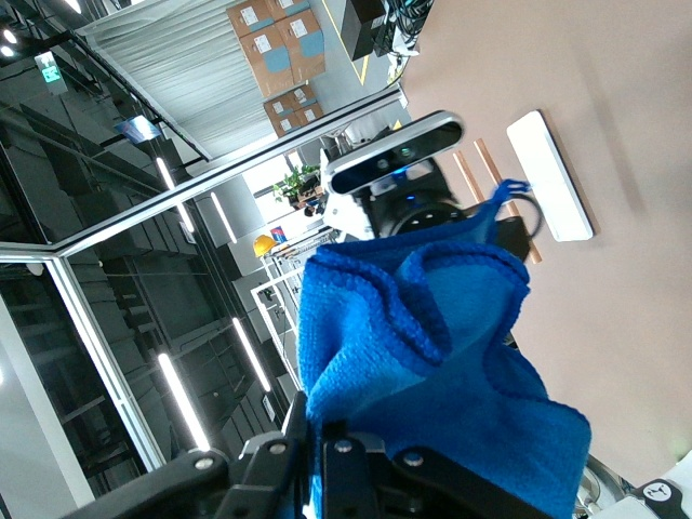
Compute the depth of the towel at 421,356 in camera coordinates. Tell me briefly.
The towel at 421,356 sits about 13 centimeters away.
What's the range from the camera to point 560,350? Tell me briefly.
Maybe 103 centimeters.
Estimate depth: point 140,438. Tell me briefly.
It's roughly 138 centimeters from the lens.
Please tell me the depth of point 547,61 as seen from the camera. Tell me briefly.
About 64 centimeters.
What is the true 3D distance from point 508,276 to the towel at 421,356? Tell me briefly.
Estimated: 5 centimeters.
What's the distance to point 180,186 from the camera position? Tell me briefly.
About 123 centimeters from the camera.
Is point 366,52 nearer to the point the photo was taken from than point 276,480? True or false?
False
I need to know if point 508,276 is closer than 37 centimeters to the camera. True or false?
True
